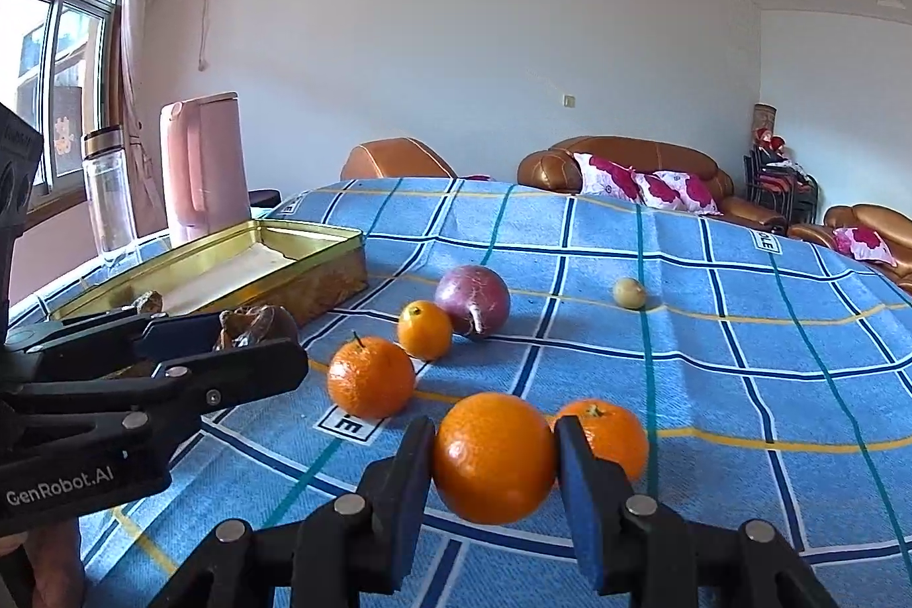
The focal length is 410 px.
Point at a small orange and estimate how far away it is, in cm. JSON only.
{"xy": [370, 373], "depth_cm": 19.6}
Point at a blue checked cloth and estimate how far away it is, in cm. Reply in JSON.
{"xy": [712, 375], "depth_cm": 24.8}
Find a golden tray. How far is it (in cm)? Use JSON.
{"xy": [230, 268], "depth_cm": 39.0}
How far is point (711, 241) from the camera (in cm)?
38.7
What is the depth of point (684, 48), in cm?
274.3
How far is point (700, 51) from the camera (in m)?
2.80
